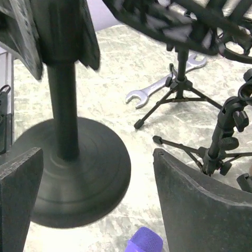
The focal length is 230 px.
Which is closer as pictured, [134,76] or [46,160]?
[46,160]

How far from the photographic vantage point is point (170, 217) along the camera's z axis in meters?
0.112

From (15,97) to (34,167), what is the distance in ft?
1.747

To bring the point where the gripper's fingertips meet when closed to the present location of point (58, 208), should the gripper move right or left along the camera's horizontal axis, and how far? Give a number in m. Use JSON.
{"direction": "left", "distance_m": 0.031}

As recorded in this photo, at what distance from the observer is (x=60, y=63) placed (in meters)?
0.121

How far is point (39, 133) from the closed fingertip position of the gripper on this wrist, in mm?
84

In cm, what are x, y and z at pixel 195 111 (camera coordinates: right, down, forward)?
(14.6, -3.2, 49.4)

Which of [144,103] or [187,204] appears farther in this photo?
[144,103]

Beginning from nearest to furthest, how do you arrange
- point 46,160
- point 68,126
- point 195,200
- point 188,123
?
point 195,200 < point 68,126 < point 46,160 < point 188,123

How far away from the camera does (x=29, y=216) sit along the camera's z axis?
0.391ft

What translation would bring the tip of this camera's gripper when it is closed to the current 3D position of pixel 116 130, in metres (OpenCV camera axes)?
(-0.002, -0.008, 0.342)

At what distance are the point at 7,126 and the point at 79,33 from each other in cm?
48.9

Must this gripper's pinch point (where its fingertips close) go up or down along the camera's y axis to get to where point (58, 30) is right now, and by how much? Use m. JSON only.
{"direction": "up", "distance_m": 0.066}

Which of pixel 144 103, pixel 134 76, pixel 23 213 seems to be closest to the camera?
pixel 23 213

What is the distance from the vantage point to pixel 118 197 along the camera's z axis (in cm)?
17.8

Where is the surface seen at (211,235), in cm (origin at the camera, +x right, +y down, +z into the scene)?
(2.5, 3.2, 6.9)

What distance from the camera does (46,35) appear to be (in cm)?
11.3

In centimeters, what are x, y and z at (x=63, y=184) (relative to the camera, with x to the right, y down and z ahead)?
(-4.8, 4.5, 17.3)

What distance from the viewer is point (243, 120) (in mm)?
241

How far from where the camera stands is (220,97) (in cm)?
50.5

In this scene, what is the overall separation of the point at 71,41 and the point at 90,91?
455mm

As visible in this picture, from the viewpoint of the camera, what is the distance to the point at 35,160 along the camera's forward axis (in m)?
0.129

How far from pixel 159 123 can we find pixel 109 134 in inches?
11.13

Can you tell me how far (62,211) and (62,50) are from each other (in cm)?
11.3

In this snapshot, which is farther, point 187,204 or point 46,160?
point 46,160

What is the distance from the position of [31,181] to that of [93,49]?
0.263 feet

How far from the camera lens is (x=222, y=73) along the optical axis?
54.2 cm
